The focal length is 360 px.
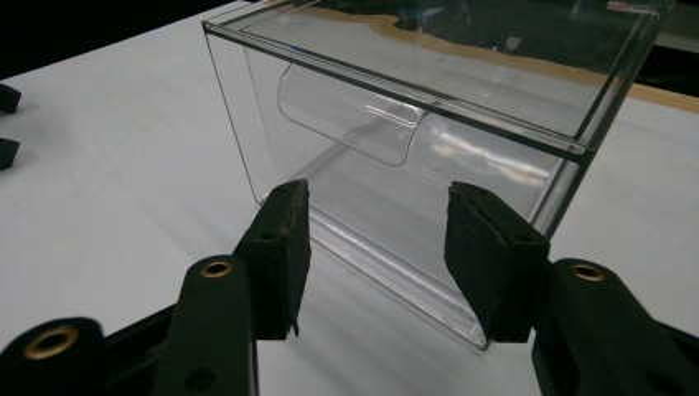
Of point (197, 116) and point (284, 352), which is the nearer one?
point (284, 352)

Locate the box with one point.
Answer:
[412,134]

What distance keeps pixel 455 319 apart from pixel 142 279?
167mm

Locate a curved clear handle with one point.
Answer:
(351, 124)

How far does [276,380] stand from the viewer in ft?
0.51

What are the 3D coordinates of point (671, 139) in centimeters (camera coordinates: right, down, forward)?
(23.9, -4.3, 26.4)

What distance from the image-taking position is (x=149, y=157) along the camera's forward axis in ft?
0.90

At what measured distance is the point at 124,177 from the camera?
0.852ft

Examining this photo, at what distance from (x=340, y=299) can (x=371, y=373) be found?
0.04 m

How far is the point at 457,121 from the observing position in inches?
4.00

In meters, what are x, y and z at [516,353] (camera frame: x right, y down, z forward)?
(0.075, 0.070, 0.160)

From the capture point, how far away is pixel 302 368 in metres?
0.16

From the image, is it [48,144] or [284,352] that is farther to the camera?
[48,144]

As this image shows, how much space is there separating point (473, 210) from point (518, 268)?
0.061ft

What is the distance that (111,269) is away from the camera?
0.20 meters

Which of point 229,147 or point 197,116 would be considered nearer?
point 229,147

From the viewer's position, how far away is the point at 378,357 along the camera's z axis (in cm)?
16.2

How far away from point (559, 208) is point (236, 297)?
0.285 ft

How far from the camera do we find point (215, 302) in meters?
0.06
